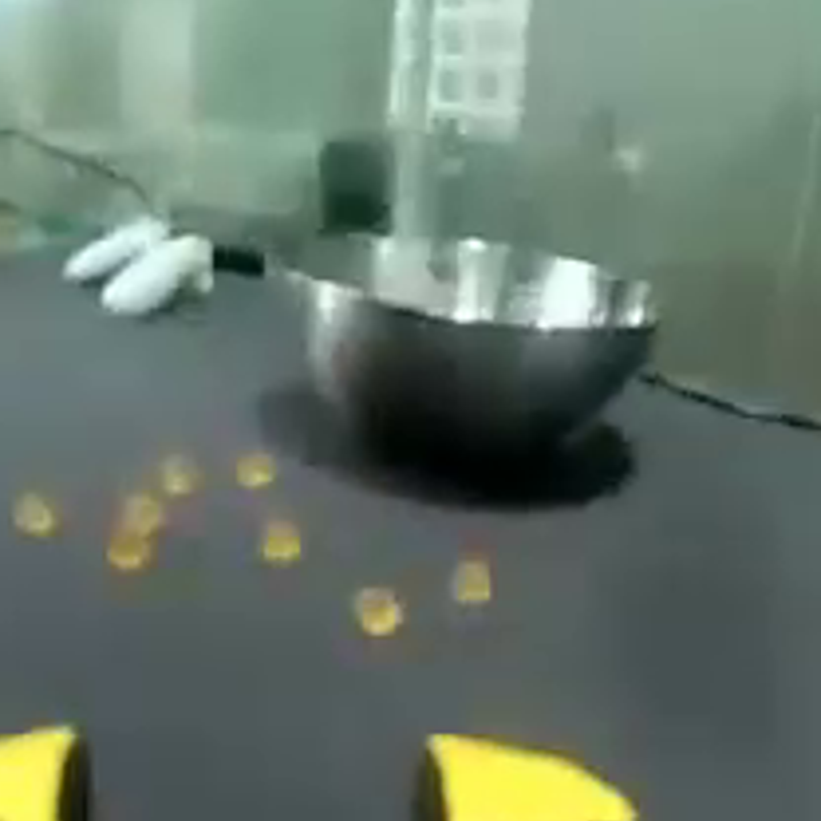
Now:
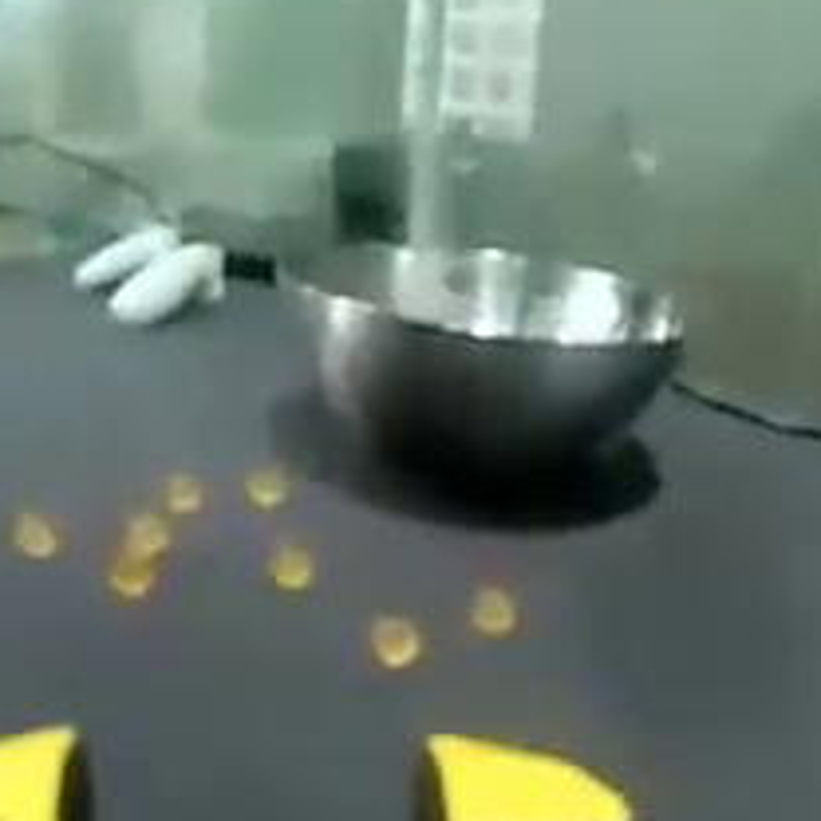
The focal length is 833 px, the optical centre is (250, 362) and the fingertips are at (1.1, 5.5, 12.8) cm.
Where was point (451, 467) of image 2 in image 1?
[435, 448]
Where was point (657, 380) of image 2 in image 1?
[629, 368]
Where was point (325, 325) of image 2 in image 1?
[313, 313]
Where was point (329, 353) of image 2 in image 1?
[316, 341]
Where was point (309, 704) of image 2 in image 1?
[303, 687]
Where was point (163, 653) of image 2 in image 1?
[160, 630]
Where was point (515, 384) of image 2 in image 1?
[494, 368]
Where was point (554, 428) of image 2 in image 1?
[531, 411]
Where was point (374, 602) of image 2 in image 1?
[359, 576]
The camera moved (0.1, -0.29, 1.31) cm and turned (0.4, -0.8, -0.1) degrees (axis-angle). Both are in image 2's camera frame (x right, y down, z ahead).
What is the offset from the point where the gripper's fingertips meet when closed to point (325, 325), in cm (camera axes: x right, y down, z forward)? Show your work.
In image 1: (313, 313)
Lens distortion: small
Corrected for the turn = (313, 313) rotated by (-0.4, 0.8, 0.1) degrees = (325, 319)
Parallax in y = 319 - 325 = -6 px, too small to triangulate
Depth by eye ~ 34.5 cm
Right of the camera = (x - centre x) * depth / focal length = (325 - 250) * 34.5 / 833 = 3.1 cm
Down from the camera = (y - centre y) * depth / focal length = (325 - 362) * 34.5 / 833 = -1.5 cm
Offset = (right, down, depth) - fingertips = (3.1, -1.5, 34.5) - (1.1, 5.5, 12.8) = (2.0, -7.0, 21.7) cm
If I closed now, would that point be between the fingertips? no
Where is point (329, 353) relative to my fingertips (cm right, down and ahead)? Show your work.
In image 1: (316, 341)
Lens distortion: small
Corrected for the turn = (316, 341) rotated by (-0.4, 0.8, 0.1) degrees = (328, 347)
Parallax in y = 347 - 353 = -6 px, too small to triangulate
Depth by eye ~ 35.5 cm
Right of the camera = (x - centre x) * depth / focal length = (329 - 250) * 35.5 / 833 = 3.4 cm
Down from the camera = (y - centre y) * depth / focal length = (353 - 362) * 35.5 / 833 = -0.4 cm
Offset = (right, down, depth) - fingertips = (3.4, -0.4, 35.5) - (1.1, 5.5, 12.8) = (2.3, -5.9, 22.7) cm
If I closed now, would that point be between the fingertips? no
